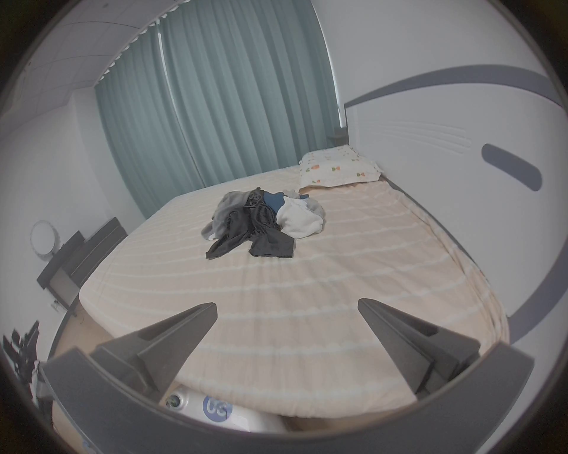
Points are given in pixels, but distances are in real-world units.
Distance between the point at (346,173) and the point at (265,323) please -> Roughly 72.1 centimetres.
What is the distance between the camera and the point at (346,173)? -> Roughly 70.8 centimetres.
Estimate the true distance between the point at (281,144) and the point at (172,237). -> Roughly 133.6 centimetres.
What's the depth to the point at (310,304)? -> Roughly 30.4 centimetres.
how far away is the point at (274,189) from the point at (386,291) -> Roughly 77.0 centimetres.
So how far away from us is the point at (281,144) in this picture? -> Roughly 148.7 centimetres.
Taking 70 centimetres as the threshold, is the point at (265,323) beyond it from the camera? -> No.
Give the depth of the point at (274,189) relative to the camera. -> Roughly 89.8 centimetres.
